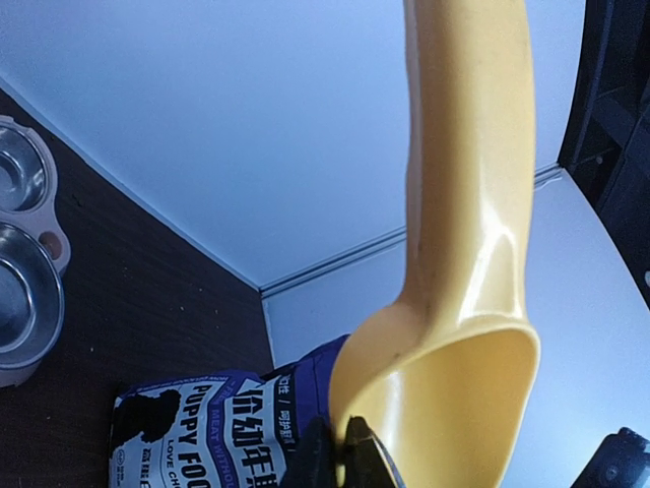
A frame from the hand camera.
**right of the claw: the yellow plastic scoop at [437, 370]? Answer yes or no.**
Yes

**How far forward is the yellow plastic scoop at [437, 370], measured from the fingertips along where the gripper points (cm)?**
About 0.9 cm

